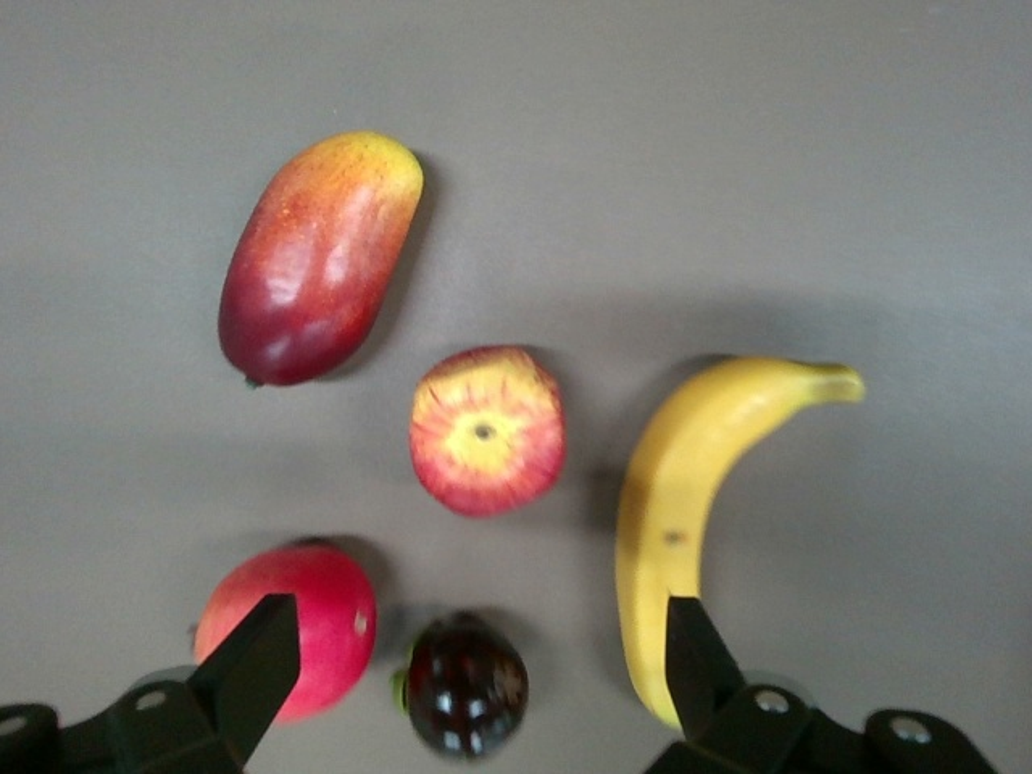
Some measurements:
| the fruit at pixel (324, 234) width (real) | 6.1 centimetres |
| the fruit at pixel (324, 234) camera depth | 25.1 centimetres |
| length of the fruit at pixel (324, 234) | 11.3 centimetres |
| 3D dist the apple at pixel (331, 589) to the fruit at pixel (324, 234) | 15.3 centimetres |
